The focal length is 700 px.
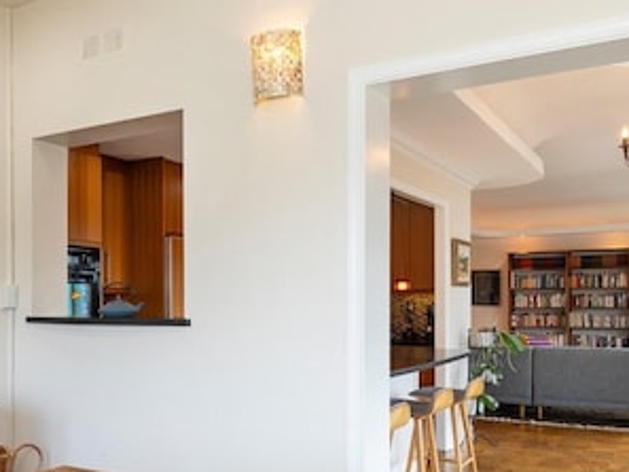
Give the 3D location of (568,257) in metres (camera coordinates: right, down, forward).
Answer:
(3.76, 0.37, 11.54)

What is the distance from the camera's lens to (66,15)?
336 centimetres

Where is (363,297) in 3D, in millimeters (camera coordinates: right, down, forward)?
(164, 228, 2602)

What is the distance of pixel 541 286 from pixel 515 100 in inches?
267

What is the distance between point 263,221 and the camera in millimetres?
2795

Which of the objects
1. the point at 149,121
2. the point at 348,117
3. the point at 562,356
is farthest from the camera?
the point at 562,356

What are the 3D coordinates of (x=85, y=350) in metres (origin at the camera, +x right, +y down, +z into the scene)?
(-1.09, 0.54, 3.18)

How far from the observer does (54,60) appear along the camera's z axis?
3375mm

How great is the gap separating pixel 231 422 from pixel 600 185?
799 centimetres

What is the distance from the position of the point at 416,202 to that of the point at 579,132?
1.52m

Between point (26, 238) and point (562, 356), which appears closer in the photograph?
point (26, 238)

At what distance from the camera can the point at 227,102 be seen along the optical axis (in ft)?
9.56

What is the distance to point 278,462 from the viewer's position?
2679 millimetres

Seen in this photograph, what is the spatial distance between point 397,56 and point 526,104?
3.21 meters

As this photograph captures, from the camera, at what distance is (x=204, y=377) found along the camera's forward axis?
288 cm

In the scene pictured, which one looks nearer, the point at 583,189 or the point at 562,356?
the point at 562,356

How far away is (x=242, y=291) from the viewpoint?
2813mm

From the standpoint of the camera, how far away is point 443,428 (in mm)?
5679

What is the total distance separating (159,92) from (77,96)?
0.51 m

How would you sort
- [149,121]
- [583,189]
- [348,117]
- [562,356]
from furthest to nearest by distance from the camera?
[583,189] → [562,356] → [149,121] → [348,117]

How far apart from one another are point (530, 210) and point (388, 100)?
9.07m

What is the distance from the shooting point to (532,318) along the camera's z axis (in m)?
11.6
